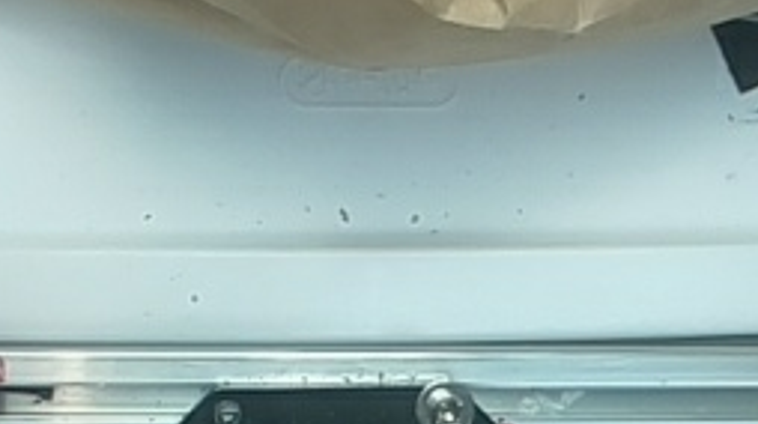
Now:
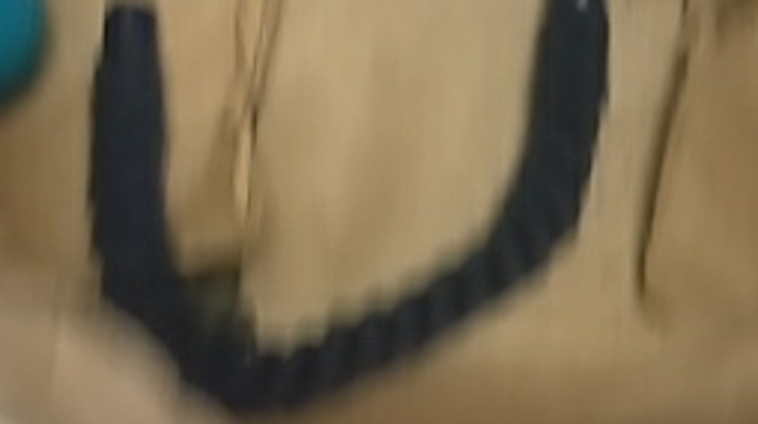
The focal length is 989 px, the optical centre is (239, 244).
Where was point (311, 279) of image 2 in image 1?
out of view
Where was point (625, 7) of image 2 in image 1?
out of view
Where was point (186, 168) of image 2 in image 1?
out of view
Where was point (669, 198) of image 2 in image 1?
out of view
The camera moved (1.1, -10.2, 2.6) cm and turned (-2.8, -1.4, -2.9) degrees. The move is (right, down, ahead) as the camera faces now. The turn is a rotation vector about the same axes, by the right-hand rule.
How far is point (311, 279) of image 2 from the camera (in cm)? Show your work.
Match in image 1: out of view, so can't triangulate
Depth by eye ≈ 24.9 cm
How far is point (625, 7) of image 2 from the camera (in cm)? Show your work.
Match in image 1: out of view, so can't triangulate
Depth by eye ≈ 24.0 cm
